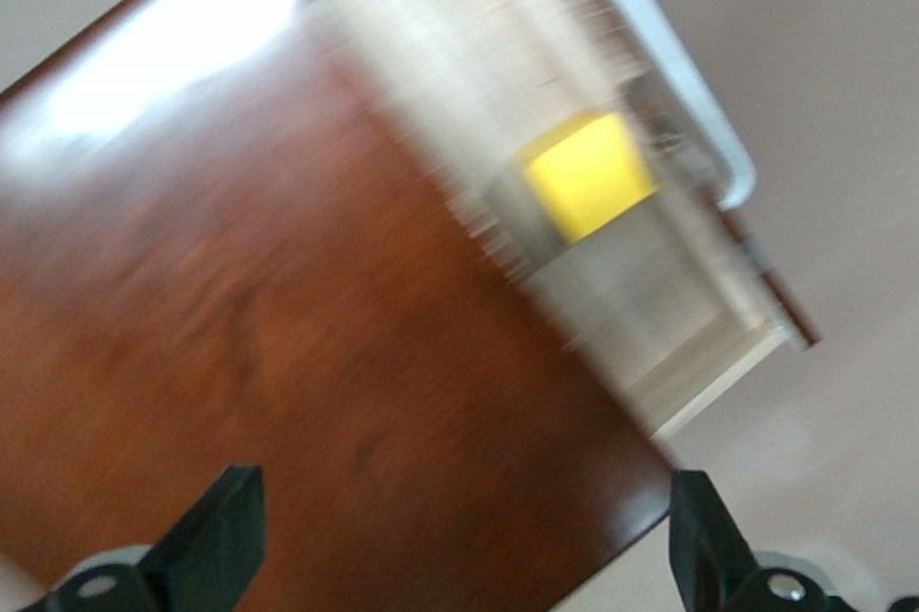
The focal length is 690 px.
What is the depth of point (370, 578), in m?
0.333
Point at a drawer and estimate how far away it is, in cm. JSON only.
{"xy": [454, 4], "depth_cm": 37.2}
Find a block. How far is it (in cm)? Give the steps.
Location: (587, 175)
Edges: (539, 204), (632, 142)
Size in pixels = sqrt((632 - 539)^2 + (204 - 142)^2) = 112 px
True size: about 5.9 cm
Distance = focal length * true size / size in pixels = 690 * 5.9 / 112 = 36.3 cm
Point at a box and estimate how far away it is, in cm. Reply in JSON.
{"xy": [259, 325], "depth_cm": 29.6}
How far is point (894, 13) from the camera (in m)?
0.557
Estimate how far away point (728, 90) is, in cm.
54.2
